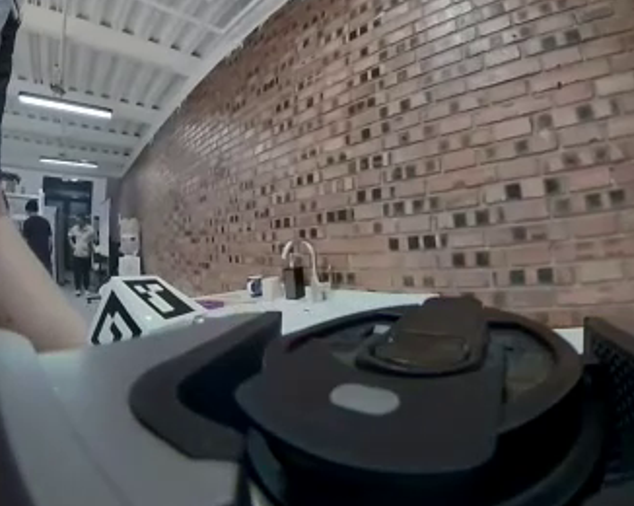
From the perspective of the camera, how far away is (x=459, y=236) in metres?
0.80

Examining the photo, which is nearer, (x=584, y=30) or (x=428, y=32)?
(x=584, y=30)

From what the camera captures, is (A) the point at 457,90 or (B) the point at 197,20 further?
(B) the point at 197,20

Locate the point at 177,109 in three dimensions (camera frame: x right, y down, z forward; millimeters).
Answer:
(-1599, -1430, 3064)

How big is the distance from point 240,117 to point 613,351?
2.09 m

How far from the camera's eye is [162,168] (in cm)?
340.5

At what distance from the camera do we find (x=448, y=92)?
76.7cm

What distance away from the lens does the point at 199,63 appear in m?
2.86

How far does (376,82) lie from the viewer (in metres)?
0.99

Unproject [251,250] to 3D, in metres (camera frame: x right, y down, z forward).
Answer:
(-0.363, -0.011, 1.752)

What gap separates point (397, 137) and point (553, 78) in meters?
0.55

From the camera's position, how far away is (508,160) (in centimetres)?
65.6

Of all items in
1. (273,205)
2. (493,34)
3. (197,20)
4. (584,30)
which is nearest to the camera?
(584,30)

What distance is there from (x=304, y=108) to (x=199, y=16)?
1882 millimetres

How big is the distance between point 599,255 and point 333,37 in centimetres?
138.2

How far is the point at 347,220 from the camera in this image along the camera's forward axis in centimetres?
115.7

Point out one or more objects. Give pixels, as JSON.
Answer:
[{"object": "round black plastic lid", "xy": [422, 436]}]

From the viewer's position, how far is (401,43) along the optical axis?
881 millimetres
